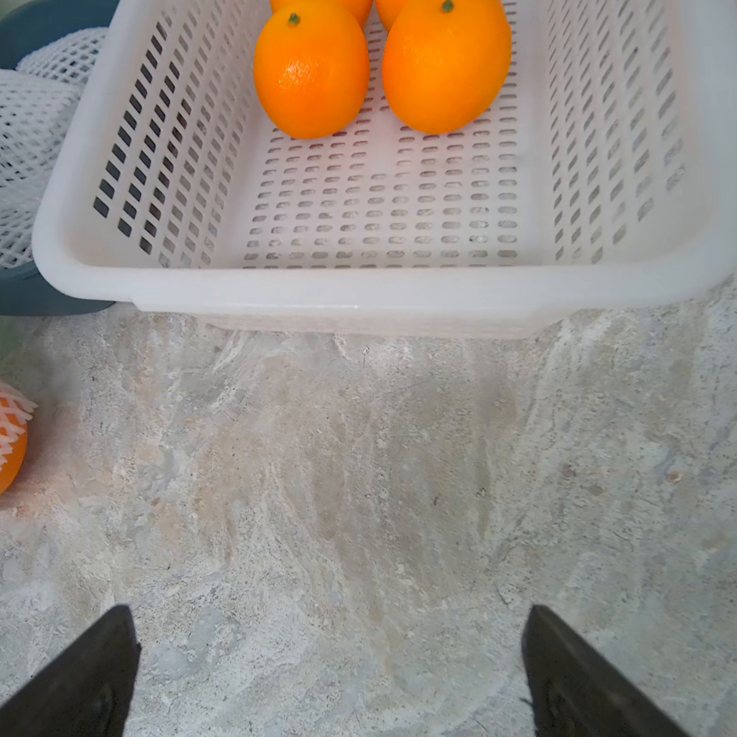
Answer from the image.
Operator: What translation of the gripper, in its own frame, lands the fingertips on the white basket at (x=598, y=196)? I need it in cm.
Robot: 12.5 right, 7.3 up and 14.7 forward
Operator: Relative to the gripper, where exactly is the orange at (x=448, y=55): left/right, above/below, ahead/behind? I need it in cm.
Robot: 6.8 right, 13.6 up and 22.7 forward
